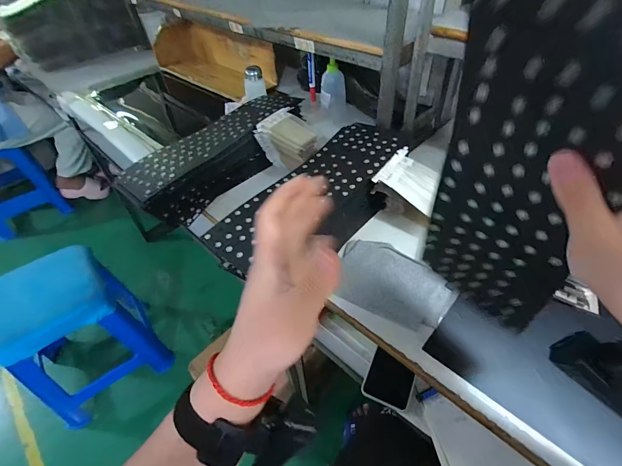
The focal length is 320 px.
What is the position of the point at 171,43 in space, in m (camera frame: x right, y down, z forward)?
(-0.487, -0.663, 1.113)

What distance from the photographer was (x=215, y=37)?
1.12 m

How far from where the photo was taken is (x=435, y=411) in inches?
20.29

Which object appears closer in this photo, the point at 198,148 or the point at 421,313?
the point at 421,313

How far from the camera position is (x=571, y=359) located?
0.811 ft

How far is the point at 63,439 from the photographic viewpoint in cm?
104.5

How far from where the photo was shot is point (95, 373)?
4.810ft

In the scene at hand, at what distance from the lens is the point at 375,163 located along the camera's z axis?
21.01 inches

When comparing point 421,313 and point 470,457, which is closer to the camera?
point 421,313

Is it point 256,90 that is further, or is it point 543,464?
point 256,90

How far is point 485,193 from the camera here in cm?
26.9

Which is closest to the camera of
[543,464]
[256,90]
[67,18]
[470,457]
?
[543,464]

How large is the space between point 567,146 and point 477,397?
0.28 meters

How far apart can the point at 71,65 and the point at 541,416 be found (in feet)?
6.07

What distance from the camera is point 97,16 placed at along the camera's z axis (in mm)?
1316

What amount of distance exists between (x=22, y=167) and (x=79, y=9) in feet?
3.94

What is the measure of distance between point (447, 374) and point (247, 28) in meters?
0.88

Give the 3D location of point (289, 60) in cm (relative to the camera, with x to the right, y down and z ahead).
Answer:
(-7.2, -58.9, 108.7)

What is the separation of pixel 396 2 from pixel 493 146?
0.41m

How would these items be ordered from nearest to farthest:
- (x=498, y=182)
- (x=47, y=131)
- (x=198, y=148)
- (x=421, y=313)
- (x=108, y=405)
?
(x=498, y=182) → (x=421, y=313) → (x=198, y=148) → (x=108, y=405) → (x=47, y=131)

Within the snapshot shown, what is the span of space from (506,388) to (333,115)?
68.3cm

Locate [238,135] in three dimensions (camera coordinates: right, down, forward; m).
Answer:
(-0.142, -0.190, 0.620)

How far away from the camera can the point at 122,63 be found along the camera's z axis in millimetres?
1443
